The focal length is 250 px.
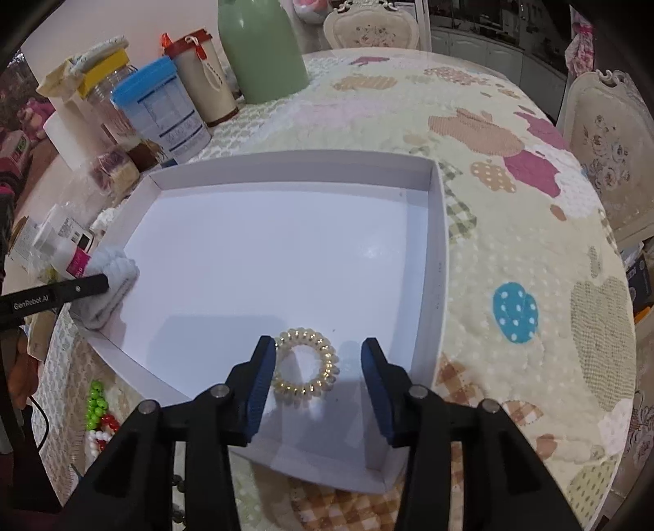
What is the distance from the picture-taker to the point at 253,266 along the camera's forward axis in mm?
181

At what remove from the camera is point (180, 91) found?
24.2cm

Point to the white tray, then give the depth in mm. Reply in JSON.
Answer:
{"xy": [436, 253], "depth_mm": 135}

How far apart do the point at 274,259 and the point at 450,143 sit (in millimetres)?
220

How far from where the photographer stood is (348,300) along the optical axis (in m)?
0.153

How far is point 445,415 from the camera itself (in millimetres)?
62

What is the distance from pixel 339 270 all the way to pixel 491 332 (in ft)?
0.355

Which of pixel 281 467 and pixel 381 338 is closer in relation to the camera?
pixel 281 467

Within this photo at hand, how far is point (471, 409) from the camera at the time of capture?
0.068 meters

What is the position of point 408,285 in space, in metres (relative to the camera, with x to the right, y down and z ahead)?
(0.058, 0.004, 0.149)

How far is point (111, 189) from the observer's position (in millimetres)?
290

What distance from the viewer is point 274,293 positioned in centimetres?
16.6

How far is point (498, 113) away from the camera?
23.3cm

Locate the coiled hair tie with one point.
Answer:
(305, 362)

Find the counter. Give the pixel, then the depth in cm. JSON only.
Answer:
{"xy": [510, 228], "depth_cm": 15.1}

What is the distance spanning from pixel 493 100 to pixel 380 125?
0.251 m

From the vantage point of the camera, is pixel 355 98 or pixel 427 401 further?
pixel 355 98

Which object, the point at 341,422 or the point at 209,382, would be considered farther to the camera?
the point at 209,382

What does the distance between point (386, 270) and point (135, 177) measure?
42.2cm

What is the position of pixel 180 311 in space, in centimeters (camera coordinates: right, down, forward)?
(-10.7, 2.5, 17.8)
